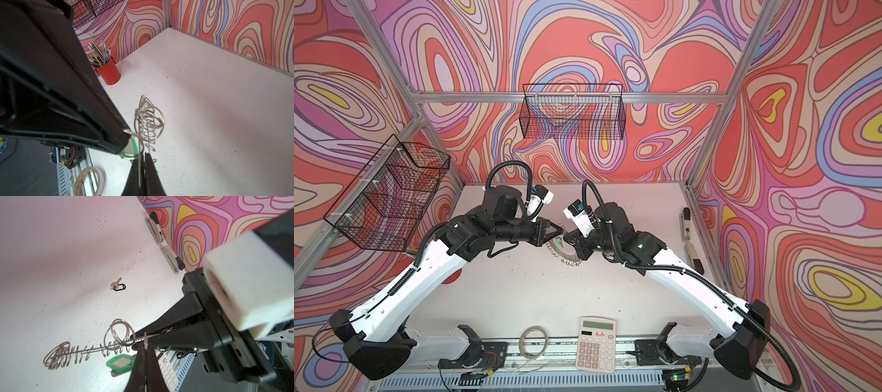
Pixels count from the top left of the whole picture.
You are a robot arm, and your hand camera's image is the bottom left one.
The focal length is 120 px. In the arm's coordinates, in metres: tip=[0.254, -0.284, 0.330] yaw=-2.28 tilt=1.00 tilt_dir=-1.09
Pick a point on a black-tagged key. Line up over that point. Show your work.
Black-tagged key: pixel (116, 286)
Where the gripper would land: (88, 345)
Offset right in the picture ≈ 0.059 m
Offset up in the picture ≈ 0.183 m
Picture right, in the arm's axes = (cos(yaw), sin(yaw)) = (cos(-2.28), sin(-2.28)) = (-0.651, -0.759)
Picture up, in the arm's axes = (-sin(yaw), cos(yaw)) = (0.759, -0.651)
Move = offset right × picture right + offset up × picture up = 0.059 × (-0.651, -0.759) + 0.183 × (0.759, -0.651) = (0.100, -0.164) m
New position = tip + move = (0.254, -0.284) + (0.100, -0.164) = (0.354, -0.448) m
Distance to move = √(0.100² + (-0.164)²) = 0.192 m
Lined up before moving (within 0.02 m)? 0.192 ≥ 0.02, so no
